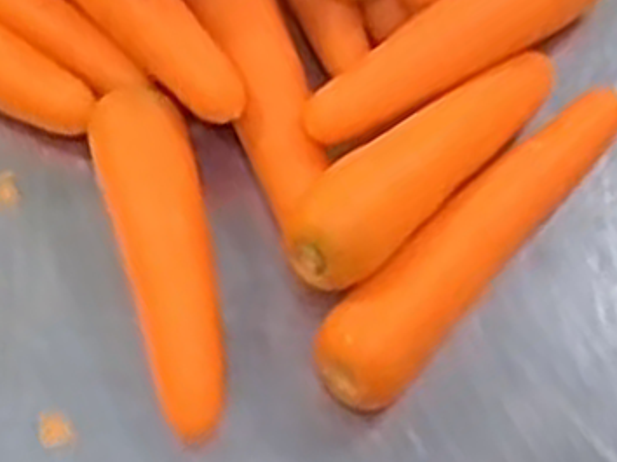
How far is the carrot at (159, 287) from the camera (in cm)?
57.7
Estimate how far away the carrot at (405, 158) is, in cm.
57.2
